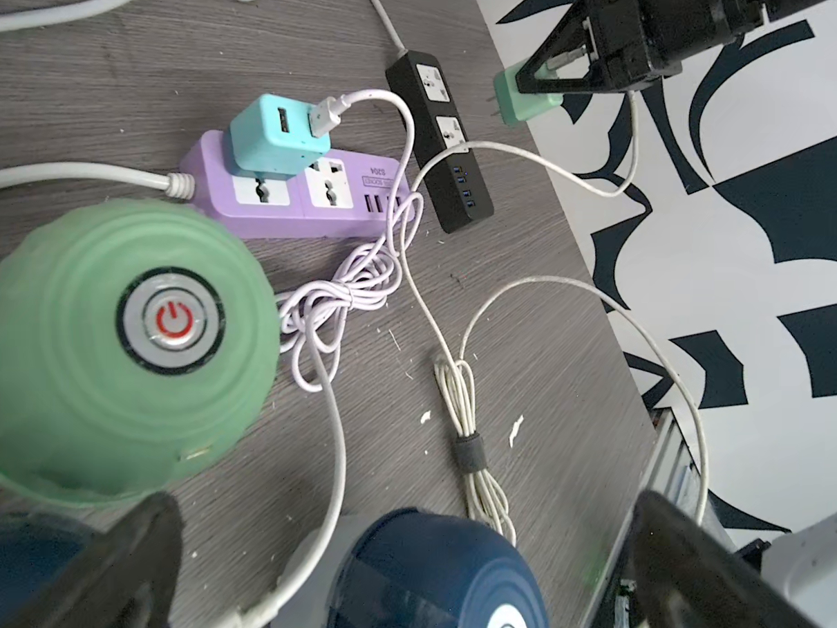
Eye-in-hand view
planar end effector move to the green plug adapter @ (527, 99): right: 10.5 cm, up: 2.6 cm
the green plug adapter @ (527, 99) approach depth from the jaw tips: 32.3 cm
